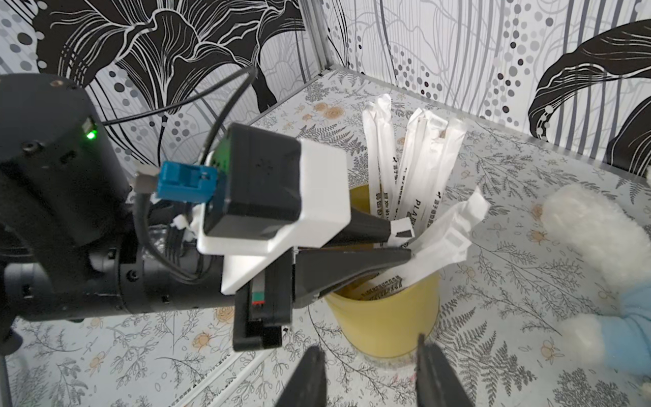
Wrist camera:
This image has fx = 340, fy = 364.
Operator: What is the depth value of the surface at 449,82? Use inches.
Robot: Roughly 24.1 in from the viewpoint.
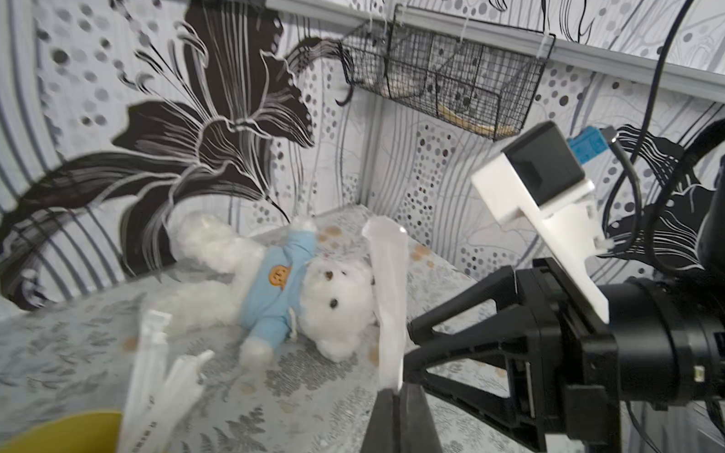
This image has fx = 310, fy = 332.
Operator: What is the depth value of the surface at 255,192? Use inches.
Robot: Roughly 26.7 in from the viewpoint.
